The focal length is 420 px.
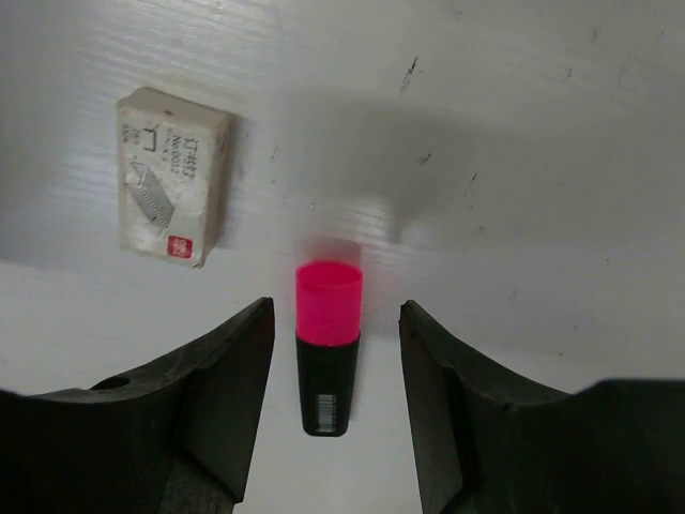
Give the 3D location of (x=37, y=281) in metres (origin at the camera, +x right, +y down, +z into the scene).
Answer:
(-0.134, 0.012, 0.177)

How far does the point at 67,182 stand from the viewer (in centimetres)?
15.2

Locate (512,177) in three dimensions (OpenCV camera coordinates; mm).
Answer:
(57, -27, 149)

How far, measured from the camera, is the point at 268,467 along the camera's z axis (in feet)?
0.837

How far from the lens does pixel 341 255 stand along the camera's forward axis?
168 millimetres

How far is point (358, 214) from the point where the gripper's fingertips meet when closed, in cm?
3.6

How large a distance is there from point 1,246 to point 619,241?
24.6 cm

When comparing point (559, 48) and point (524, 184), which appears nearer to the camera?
point (559, 48)

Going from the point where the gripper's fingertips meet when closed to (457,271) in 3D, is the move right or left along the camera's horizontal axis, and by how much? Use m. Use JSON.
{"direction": "right", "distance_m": 0.049}

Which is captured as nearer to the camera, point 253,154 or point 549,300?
point 253,154

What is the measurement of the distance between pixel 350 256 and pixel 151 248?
0.074 m

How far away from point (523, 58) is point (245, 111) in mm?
89

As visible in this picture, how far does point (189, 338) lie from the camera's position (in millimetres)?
195

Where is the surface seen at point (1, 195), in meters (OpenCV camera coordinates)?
(-0.130, -0.022, 0.155)

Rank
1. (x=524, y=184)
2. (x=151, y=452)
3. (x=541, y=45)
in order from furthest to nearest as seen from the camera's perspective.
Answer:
(x=524, y=184), (x=541, y=45), (x=151, y=452)

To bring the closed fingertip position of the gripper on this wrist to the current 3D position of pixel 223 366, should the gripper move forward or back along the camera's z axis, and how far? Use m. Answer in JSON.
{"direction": "back", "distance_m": 0.057}

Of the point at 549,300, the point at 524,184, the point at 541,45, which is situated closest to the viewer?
the point at 541,45

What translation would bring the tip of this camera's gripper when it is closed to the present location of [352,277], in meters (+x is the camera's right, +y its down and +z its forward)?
(0.006, -0.010, 0.012)

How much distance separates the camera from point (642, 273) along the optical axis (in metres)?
0.172

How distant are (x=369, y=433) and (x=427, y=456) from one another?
0.152 meters

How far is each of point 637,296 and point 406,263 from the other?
0.102 m

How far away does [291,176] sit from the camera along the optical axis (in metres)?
0.150

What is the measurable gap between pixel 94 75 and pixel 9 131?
0.040 metres

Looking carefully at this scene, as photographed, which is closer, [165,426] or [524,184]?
[165,426]

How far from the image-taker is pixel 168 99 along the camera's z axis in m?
0.132

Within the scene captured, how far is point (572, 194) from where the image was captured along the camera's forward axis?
0.153 meters

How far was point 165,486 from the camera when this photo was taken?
2.70 inches
